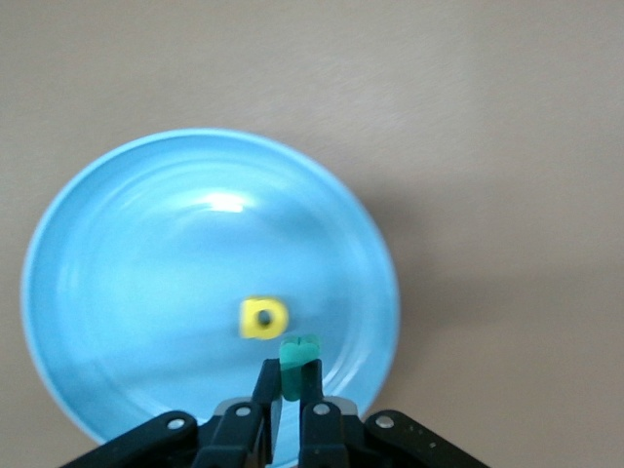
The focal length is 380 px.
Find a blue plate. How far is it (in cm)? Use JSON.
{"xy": [187, 223], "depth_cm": 21.2}
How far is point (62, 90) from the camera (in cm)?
20.4
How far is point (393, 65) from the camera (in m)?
0.204
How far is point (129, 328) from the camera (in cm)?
21.9
